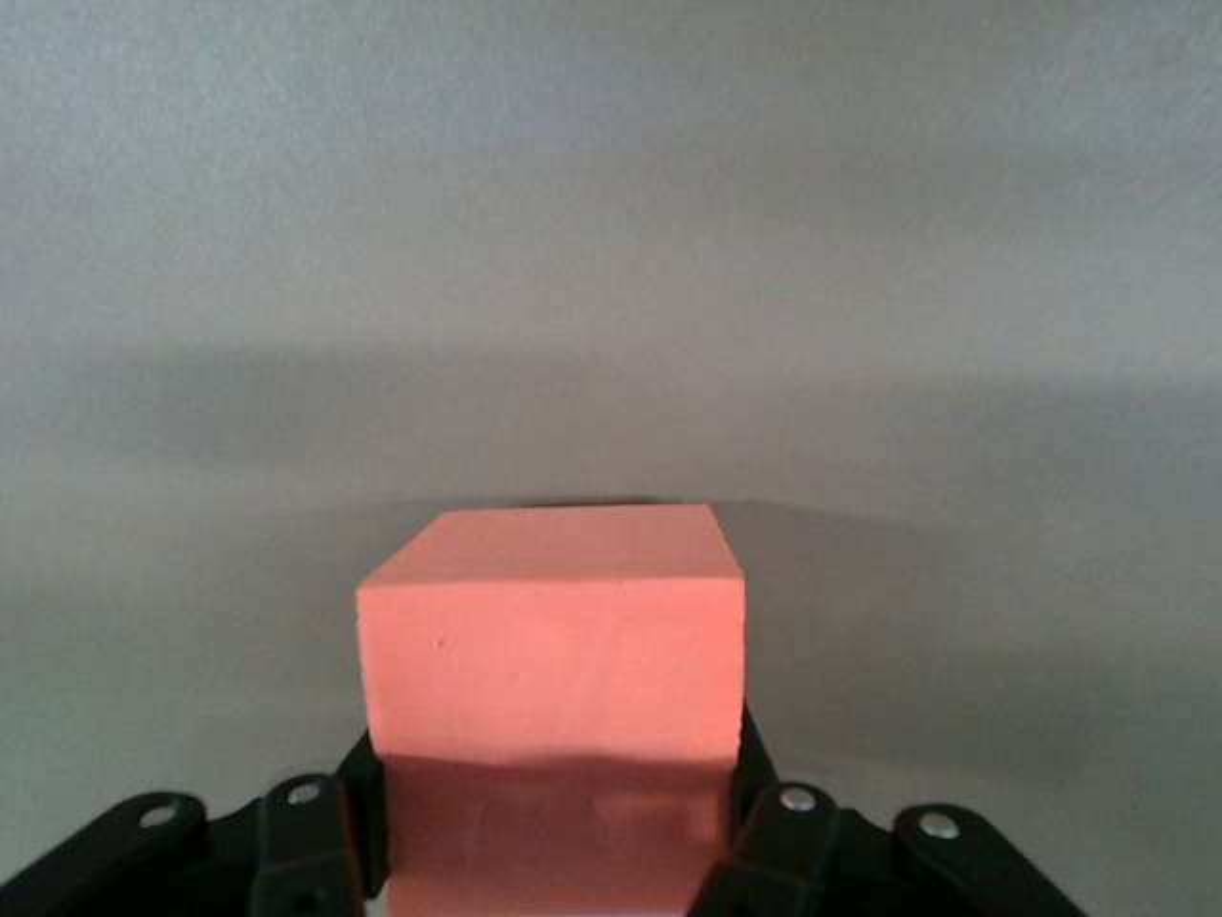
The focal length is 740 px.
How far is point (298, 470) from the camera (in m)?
0.193
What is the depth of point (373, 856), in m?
0.122
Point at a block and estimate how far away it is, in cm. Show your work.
Pixel: (554, 650)
Edges: (369, 716), (742, 706)
Size in pixels = √((742 − 369)² + (716 − 706)²) = 373 px
Actual size ≈ 6.0 cm
Distance from the camera = focal length × actual size ÷ size in pixels = 740 × 6.0 ÷ 373 = 11.9 cm
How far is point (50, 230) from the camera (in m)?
0.179
